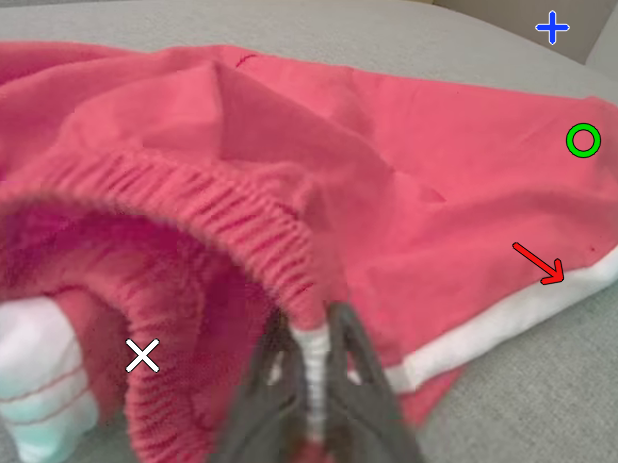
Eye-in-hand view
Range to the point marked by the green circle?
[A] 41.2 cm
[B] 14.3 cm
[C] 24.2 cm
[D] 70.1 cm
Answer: C
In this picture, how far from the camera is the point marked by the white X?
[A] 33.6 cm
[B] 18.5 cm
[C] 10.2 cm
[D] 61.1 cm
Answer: C
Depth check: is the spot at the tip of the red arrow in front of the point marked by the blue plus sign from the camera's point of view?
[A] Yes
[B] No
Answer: A
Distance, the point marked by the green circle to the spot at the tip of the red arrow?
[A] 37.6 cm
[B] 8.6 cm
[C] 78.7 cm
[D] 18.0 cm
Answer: B
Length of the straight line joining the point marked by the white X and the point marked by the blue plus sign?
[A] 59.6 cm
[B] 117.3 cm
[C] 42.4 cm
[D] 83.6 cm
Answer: D
